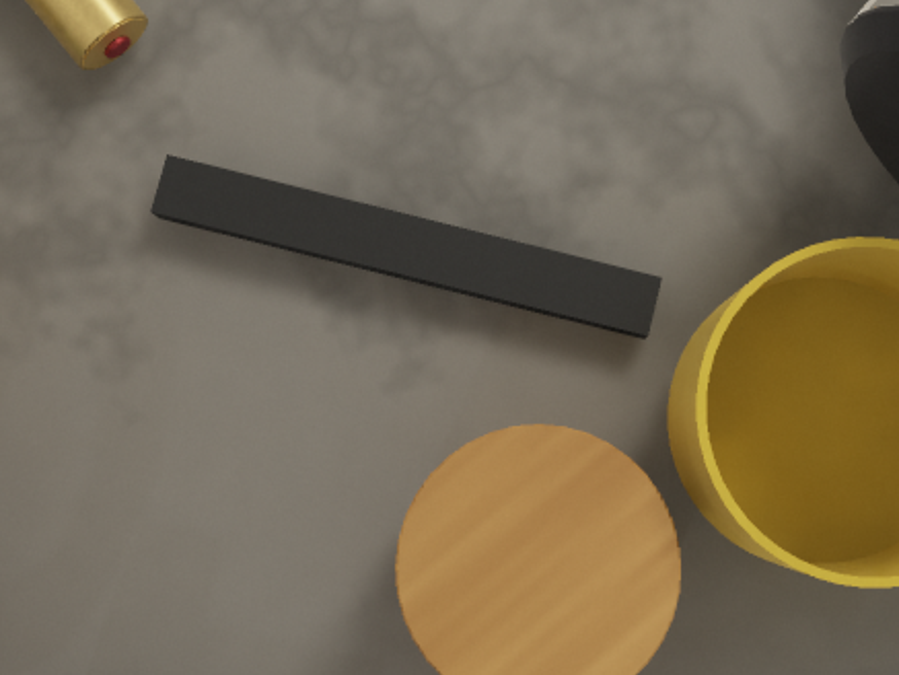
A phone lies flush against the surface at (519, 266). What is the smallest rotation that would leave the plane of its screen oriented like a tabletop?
0 deg
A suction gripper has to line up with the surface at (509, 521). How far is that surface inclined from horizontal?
0 deg
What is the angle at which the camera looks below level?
85 deg
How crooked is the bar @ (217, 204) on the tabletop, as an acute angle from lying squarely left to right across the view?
14 deg
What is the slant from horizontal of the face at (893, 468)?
0 deg
